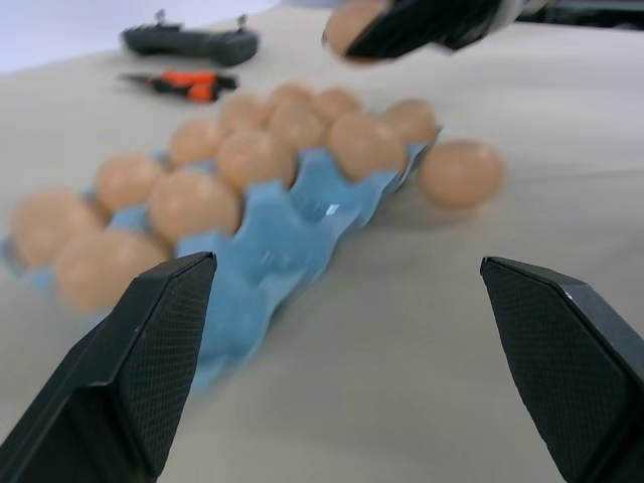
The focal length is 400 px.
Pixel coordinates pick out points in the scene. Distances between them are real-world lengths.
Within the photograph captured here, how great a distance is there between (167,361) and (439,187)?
0.202 metres

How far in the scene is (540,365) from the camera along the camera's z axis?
0.076 meters

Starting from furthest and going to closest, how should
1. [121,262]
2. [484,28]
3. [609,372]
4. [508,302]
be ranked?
1. [484,28]
2. [121,262]
3. [508,302]
4. [609,372]

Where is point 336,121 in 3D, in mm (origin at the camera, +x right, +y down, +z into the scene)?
(10, -77, 248)

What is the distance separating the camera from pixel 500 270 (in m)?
0.094

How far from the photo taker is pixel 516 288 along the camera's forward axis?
8.6cm

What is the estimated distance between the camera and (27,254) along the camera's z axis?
0.650ft

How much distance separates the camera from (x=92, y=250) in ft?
0.555

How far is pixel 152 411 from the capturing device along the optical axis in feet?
0.215

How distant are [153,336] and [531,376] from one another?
73 millimetres

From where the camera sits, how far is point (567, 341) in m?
0.069

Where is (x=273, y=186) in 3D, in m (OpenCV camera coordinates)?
(-0.025, -0.030, 0.209)

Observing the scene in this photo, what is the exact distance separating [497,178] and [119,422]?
228 mm

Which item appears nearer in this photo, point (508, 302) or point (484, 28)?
point (508, 302)

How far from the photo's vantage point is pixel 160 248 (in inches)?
7.49

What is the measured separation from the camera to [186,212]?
188mm

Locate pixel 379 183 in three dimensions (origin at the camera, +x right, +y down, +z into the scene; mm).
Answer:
(34, -34, 227)

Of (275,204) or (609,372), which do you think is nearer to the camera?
(609,372)

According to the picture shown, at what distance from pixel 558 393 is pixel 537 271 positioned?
2.5 centimetres

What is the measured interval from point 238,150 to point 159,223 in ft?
0.188

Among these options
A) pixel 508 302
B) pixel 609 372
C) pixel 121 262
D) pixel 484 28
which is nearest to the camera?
pixel 609 372

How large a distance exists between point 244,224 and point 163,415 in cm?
13.4

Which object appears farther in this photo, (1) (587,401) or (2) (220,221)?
(2) (220,221)
